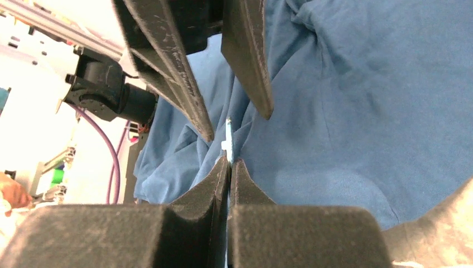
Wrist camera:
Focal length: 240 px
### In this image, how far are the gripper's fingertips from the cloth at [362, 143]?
12.0 cm.

